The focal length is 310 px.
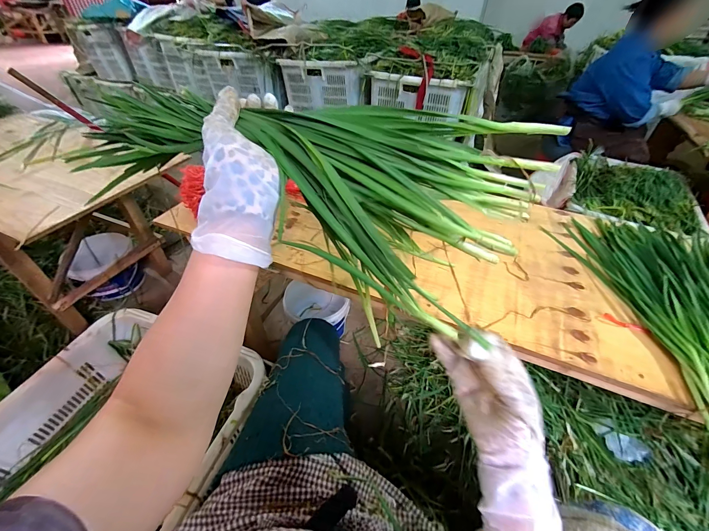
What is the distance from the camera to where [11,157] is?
0.907 metres

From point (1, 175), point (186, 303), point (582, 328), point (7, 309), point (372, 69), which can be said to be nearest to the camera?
point (186, 303)

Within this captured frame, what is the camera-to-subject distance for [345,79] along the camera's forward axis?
156.4cm

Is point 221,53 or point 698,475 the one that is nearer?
point 698,475

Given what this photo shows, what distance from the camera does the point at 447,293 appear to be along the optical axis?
0.548m

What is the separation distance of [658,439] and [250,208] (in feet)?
4.301

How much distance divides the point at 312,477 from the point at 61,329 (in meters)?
1.288

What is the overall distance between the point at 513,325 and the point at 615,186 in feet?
4.624

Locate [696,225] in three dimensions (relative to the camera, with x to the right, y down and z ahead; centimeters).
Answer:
(139.7, -16.5, 126.2)

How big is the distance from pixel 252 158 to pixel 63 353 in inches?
31.98

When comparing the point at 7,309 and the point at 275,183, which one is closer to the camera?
the point at 275,183

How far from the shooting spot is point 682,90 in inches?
72.53

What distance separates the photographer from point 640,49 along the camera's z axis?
5.205 ft

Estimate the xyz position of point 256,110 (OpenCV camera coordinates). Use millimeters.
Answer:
(-96, -152, 302)

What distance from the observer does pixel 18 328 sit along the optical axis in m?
1.097

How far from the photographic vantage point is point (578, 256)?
63.8 centimetres

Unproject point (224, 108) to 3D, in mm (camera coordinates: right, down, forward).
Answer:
(-121, -147, 288)

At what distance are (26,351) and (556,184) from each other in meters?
2.339

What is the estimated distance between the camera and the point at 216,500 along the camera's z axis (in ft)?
1.466

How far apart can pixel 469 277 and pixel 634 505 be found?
33.47 inches

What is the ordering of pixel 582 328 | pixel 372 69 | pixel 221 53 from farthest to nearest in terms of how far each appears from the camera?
pixel 221 53
pixel 372 69
pixel 582 328

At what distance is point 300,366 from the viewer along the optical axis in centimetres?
56.2

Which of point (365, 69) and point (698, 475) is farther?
point (365, 69)
